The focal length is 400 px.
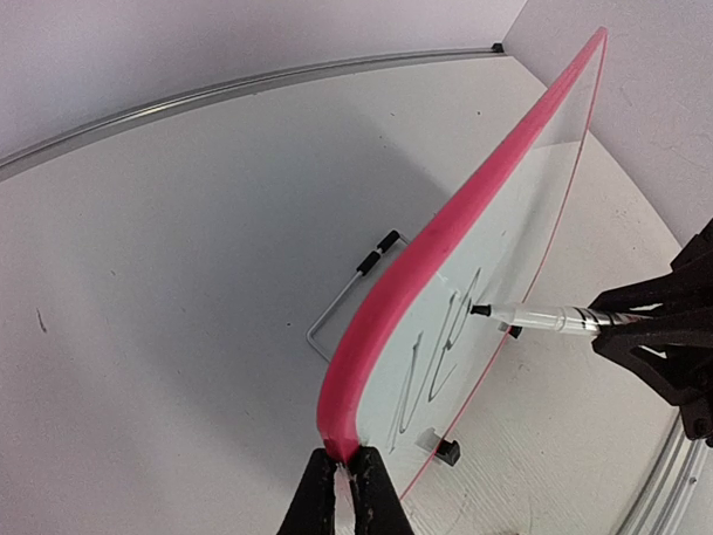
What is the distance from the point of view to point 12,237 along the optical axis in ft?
0.97

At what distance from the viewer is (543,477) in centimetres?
33.8

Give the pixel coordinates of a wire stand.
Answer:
[368,265]

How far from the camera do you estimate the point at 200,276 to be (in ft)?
1.12

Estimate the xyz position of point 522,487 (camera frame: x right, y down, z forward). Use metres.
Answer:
(0.164, 0.216, 0.328)

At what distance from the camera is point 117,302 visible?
0.31m

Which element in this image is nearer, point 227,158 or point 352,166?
point 227,158

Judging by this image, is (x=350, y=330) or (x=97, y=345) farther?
(x=97, y=345)

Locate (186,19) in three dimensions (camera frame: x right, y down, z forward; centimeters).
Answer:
(-20.1, -29.4, 38.0)

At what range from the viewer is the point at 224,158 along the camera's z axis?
413mm

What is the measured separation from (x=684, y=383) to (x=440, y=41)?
77.3cm

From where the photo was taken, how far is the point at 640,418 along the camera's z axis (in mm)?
406

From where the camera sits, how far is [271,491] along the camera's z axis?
0.898ft

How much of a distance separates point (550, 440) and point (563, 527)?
0.323 feet

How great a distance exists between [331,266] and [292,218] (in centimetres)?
6.5

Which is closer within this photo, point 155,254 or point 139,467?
point 139,467

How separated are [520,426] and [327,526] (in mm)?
362

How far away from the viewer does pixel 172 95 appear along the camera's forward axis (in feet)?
1.50
